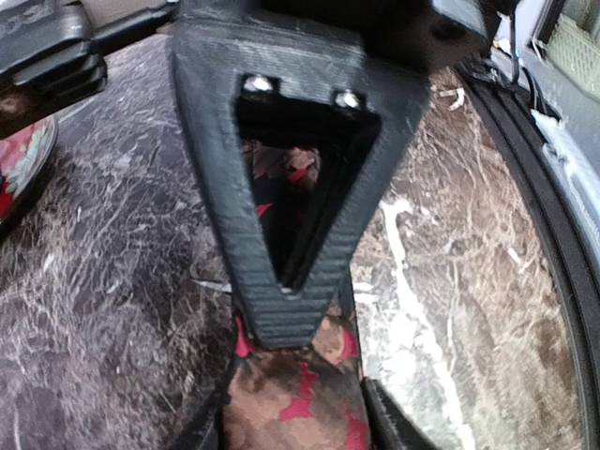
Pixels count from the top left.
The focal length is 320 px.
Give me the range from the camera to the surface at (323, 411). Write numbers in words.
sixty-eight millimetres

How far is the surface at (502, 228) from where the picture was taken? Write numbers in words.
one hundred fifty-five millimetres

camera to the surface at (515, 190) distance pls
Write numbers in words.
one hundred seventy-six millimetres

Along the viewing direction, how far away is the surface at (565, 250)? Write numbers in words.
one hundred forty-nine millimetres

The surface at (485, 282) — depth? Write numbers in words.
one hundred thirty-two millimetres

what depth is the surface at (402, 363) at
Write numbers in words.
one hundred eight millimetres

